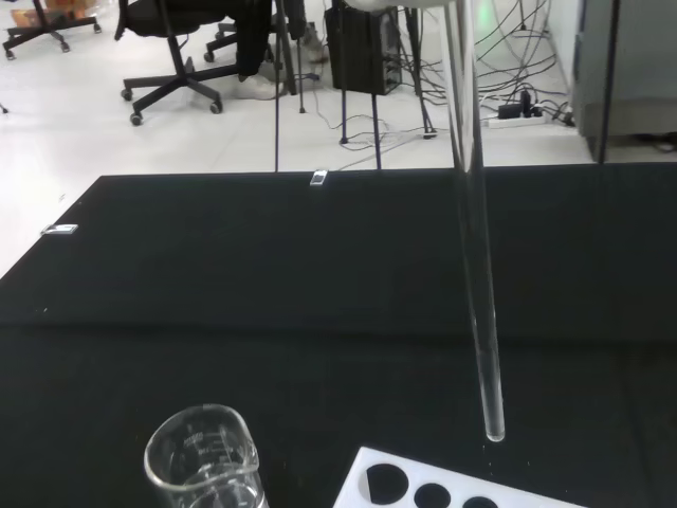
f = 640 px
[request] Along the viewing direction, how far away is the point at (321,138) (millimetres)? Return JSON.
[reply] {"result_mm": 2678}
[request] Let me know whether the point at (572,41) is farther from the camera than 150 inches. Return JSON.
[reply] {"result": false}
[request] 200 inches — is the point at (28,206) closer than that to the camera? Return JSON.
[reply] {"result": true}
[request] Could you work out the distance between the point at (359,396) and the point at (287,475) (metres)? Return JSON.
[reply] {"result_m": 0.095}
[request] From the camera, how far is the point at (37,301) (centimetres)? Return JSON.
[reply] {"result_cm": 73.6}
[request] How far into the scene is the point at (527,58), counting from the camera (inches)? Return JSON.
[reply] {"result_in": 122.9}
